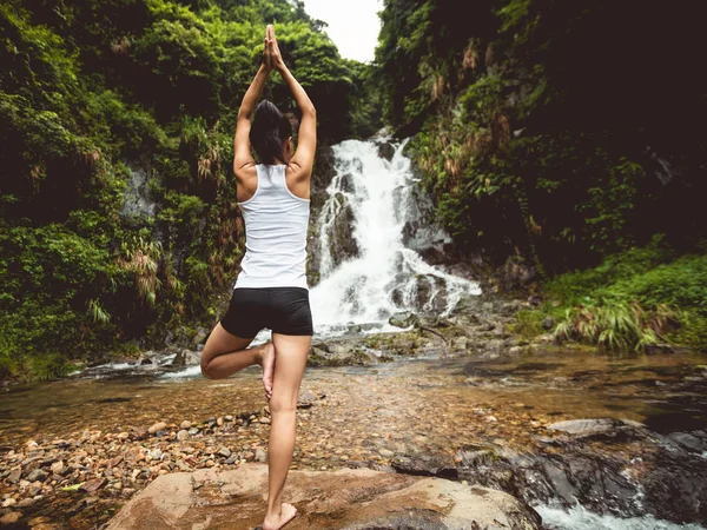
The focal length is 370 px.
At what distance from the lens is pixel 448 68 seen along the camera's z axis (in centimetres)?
1667

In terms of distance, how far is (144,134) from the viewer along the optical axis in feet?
33.2

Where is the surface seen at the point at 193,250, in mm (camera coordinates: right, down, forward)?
(-4571, -422, 10633)

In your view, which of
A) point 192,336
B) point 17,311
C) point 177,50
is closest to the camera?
point 17,311

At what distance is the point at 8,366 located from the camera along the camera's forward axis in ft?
19.0

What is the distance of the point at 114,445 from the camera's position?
2.80 meters

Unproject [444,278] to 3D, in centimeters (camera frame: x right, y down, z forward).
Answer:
(309, 46, 1259)

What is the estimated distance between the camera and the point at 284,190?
69.6 inches

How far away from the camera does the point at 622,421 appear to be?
297cm

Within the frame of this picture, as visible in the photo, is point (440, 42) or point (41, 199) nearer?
point (41, 199)

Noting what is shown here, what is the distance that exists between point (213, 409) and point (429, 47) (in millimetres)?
18476

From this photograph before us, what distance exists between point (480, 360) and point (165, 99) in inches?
475

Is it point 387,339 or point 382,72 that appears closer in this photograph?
point 387,339

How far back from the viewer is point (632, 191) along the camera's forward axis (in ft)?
30.5

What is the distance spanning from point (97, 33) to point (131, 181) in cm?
471

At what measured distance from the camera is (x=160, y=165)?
10.4 meters

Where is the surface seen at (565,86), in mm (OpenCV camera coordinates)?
(6028, -5088, 10586)

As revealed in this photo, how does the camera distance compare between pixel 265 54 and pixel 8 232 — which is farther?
pixel 8 232

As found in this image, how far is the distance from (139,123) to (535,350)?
11.1m

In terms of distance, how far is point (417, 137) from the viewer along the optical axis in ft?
60.3

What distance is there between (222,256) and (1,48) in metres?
6.53

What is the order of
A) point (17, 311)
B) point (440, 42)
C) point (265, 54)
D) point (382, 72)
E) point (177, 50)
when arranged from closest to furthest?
point (265, 54) → point (17, 311) → point (177, 50) → point (440, 42) → point (382, 72)

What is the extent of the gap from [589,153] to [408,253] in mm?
6431
